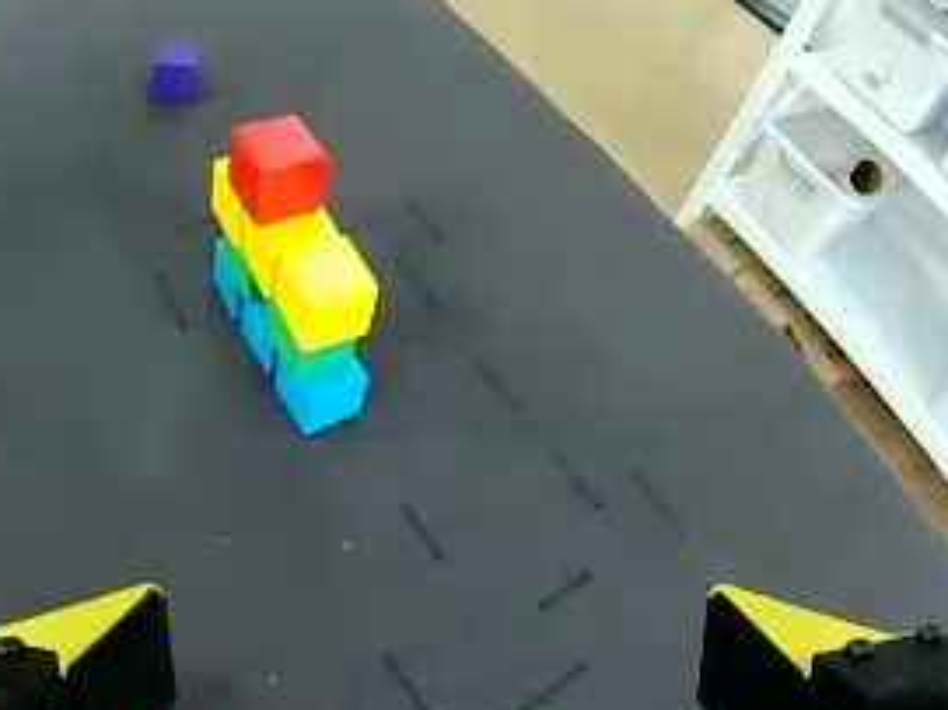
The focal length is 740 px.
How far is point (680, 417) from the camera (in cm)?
40.6
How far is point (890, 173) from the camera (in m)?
1.472
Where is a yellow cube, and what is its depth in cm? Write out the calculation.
Pixel: (327, 292)
Opposite edges: (305, 254), (349, 341)
Apparent span = sqrt((349 - 305)^2 + (341 - 254)^2) = 97 px
True span ≈ 3.9 cm
Distance from the camera = focal length * true span / apparent span = 740 * 3.9 / 97 = 29.8 cm
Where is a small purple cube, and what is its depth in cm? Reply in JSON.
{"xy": [173, 85], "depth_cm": 44.9}
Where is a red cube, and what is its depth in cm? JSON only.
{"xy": [281, 169], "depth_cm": 26.9}
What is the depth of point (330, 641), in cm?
27.9
